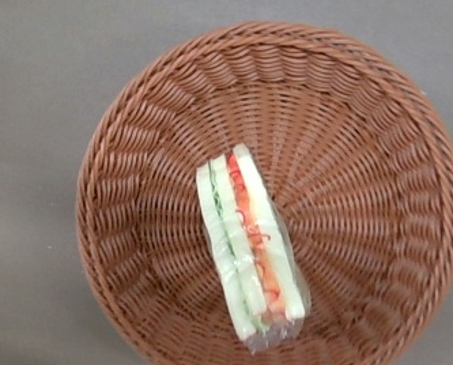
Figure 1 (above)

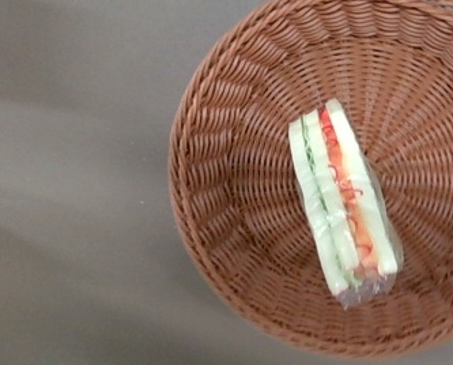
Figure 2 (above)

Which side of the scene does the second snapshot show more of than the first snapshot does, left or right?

left

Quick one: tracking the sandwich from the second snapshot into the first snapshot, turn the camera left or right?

left

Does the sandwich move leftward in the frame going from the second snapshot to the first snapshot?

yes

